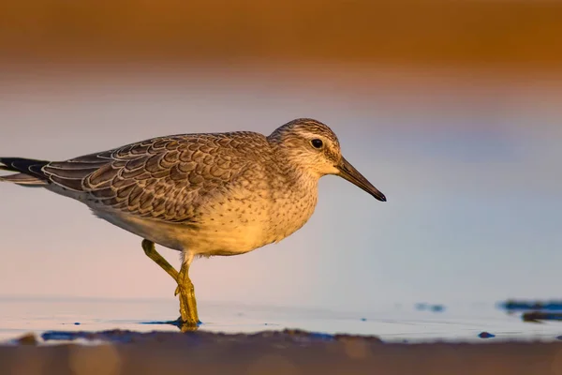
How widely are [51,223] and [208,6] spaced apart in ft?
72.5

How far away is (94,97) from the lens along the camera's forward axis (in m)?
24.3

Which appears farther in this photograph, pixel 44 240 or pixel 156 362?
pixel 44 240

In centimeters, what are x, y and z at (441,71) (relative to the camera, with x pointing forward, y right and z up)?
(3162, 410, 295)

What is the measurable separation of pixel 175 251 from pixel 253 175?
2.66 meters

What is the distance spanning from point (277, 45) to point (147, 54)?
368 centimetres

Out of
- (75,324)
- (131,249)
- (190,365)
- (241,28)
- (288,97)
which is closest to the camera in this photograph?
(190,365)

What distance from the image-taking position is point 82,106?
2292 centimetres

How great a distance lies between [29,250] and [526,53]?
23.4 metres

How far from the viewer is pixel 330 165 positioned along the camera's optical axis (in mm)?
11602

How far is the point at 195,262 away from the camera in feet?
42.1

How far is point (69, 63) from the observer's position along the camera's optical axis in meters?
29.4

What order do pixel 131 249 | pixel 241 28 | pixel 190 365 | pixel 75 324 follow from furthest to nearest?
pixel 241 28 > pixel 131 249 > pixel 75 324 > pixel 190 365

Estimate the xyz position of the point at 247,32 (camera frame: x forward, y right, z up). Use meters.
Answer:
(33.53, -0.90, 4.19)

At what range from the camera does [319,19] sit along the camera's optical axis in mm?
35719

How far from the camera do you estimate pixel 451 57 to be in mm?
33438

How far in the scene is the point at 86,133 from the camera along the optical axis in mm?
19375

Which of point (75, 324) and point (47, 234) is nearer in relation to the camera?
point (75, 324)

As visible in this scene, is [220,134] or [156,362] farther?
[220,134]

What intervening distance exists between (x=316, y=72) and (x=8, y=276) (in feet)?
62.2

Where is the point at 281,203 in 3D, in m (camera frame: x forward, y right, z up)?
(10.78, 0.00, -0.14)

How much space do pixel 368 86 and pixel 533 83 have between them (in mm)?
3970

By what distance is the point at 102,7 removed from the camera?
34344 millimetres
